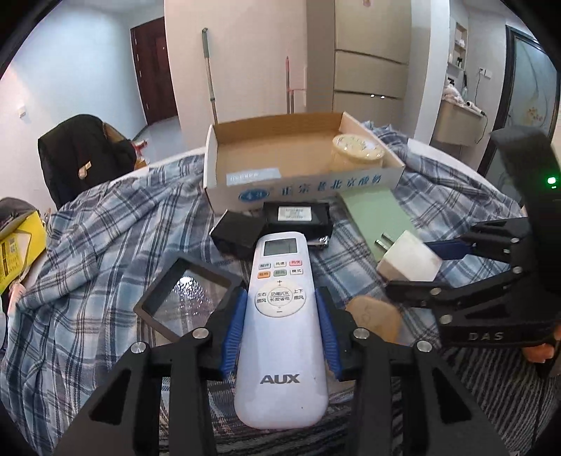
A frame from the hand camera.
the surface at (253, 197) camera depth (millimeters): 221
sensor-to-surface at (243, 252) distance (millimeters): 176
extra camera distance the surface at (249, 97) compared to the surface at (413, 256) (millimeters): 1128
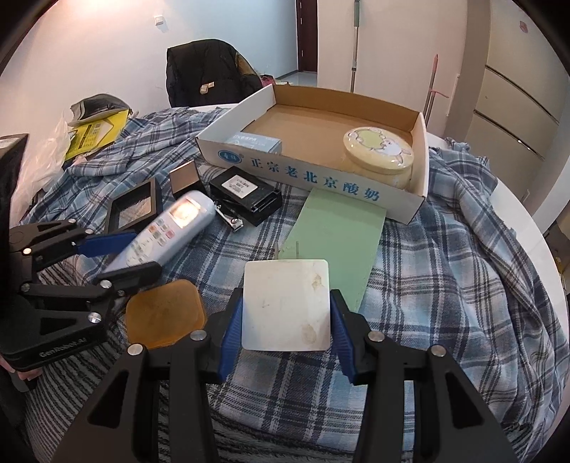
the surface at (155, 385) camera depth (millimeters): 59
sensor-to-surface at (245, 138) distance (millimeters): 236
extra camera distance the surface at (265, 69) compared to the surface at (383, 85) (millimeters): 1473
